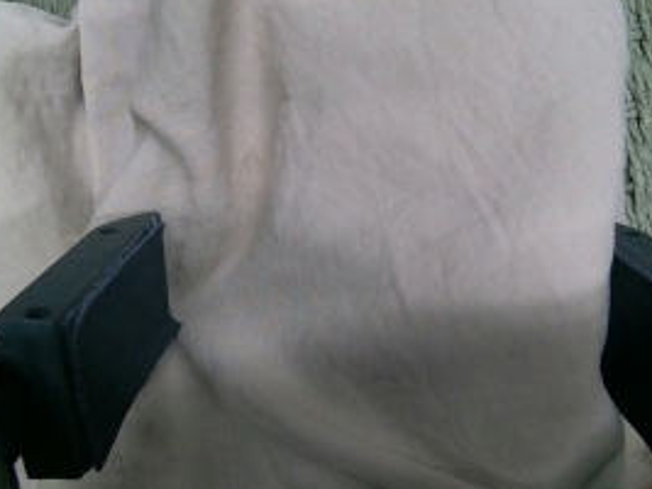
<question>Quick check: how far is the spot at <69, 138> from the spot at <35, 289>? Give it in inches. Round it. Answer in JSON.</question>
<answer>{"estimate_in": 2}</answer>
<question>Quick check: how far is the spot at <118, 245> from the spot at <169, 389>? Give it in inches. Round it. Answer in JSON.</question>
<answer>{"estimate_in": 1}</answer>
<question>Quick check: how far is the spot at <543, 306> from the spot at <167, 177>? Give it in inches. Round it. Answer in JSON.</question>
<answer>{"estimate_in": 3}</answer>
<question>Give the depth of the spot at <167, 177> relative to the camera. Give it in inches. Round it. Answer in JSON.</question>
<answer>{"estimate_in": 4}</answer>
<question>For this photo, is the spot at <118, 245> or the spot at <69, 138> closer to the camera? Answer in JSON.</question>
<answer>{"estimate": "spot at <118, 245>"}</answer>
